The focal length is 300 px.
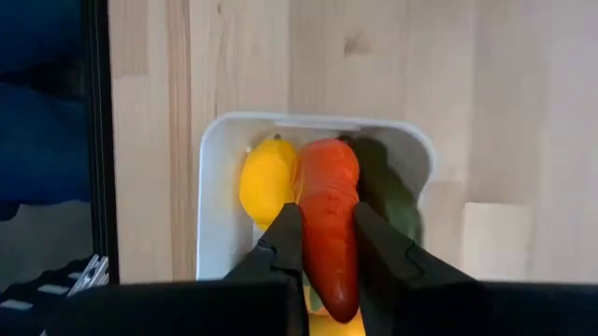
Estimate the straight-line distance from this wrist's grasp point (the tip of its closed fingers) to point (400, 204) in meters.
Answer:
0.077

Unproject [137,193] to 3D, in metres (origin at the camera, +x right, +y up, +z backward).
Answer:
(-0.162, -0.025, -0.307)

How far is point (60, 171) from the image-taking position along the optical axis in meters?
0.541

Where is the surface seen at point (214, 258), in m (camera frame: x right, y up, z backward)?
(-0.058, -0.063, -0.214)

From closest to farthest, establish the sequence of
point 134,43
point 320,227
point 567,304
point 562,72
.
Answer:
point 567,304 < point 320,227 < point 562,72 < point 134,43

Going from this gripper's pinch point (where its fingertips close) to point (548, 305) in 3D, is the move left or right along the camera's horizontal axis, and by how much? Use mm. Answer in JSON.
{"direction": "right", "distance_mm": 19}

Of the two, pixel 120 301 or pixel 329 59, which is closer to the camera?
pixel 120 301

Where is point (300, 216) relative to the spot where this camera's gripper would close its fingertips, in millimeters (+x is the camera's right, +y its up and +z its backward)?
(-9, 4, 17)

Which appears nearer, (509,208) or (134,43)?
(509,208)

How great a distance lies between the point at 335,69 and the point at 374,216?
0.180 metres

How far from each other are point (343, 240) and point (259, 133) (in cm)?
17.5

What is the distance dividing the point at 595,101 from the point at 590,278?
0.123 m

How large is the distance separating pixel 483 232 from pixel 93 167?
366 mm

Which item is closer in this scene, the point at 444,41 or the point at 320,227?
the point at 320,227

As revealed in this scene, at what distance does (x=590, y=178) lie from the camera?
8.13 inches

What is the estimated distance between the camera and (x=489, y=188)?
22.3 centimetres

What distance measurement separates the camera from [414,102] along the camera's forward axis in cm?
23.2

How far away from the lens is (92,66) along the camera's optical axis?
303 millimetres

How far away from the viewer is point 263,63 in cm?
26.1

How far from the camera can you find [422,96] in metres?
0.230

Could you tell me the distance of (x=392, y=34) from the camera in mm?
232

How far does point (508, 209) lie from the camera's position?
221 mm

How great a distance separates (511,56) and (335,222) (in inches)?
8.30

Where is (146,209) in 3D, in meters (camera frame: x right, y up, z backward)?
(-0.153, -0.041, -0.306)

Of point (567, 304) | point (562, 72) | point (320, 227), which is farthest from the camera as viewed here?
point (562, 72)

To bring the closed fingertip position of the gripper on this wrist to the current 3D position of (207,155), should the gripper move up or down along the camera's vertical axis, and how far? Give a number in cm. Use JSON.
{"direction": "up", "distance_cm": 2.7}

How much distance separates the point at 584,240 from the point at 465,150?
3.92 inches
